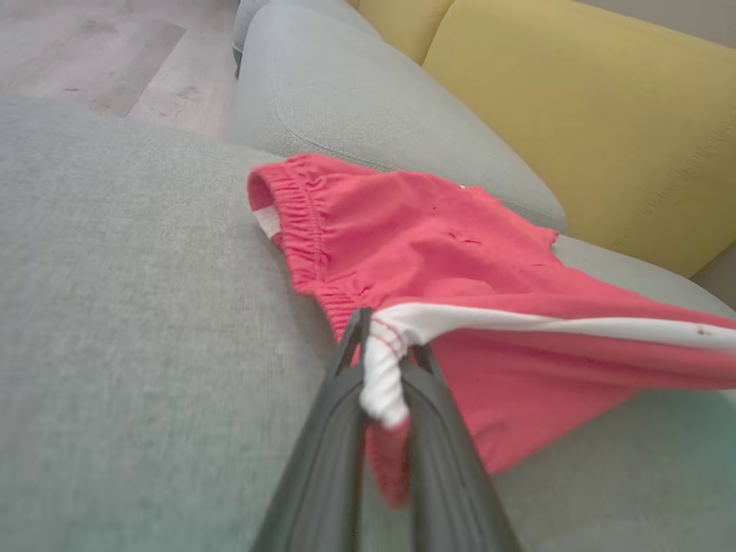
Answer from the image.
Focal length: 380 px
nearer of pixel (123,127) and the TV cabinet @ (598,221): TV cabinet not found.
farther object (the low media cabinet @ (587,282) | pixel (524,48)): Not in the image.
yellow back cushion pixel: (621,116)
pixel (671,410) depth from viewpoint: 8.6 in.
